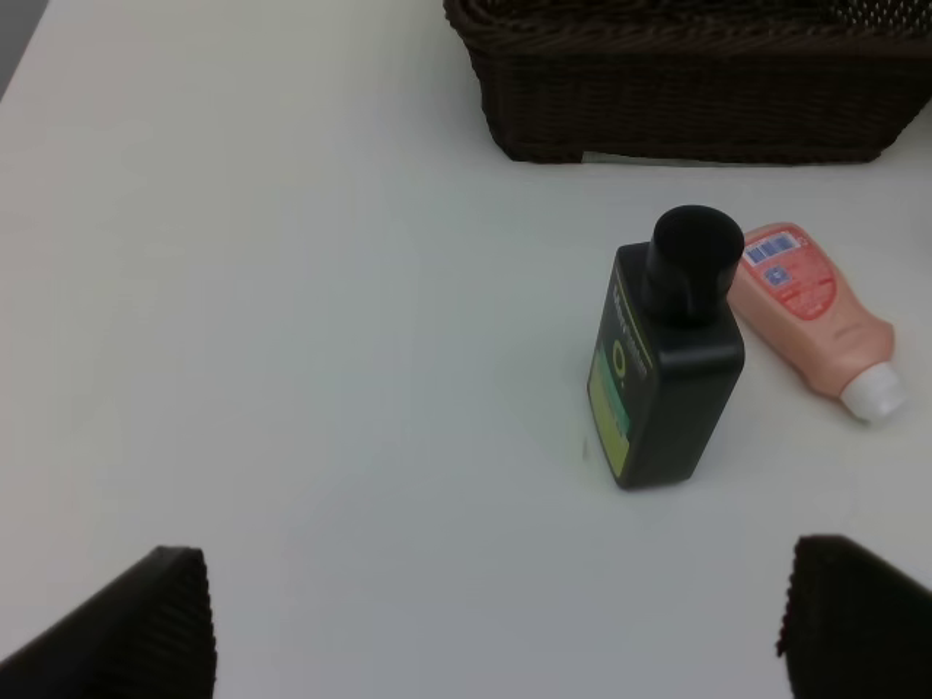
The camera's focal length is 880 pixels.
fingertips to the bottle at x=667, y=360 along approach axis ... 199 mm
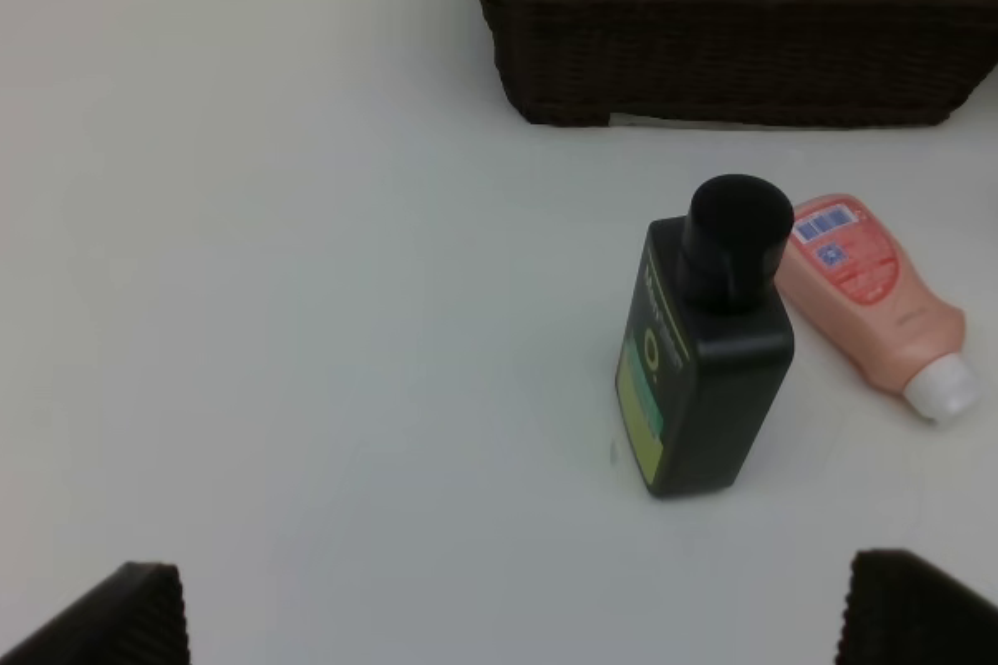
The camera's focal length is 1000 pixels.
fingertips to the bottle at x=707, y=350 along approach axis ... 198 mm
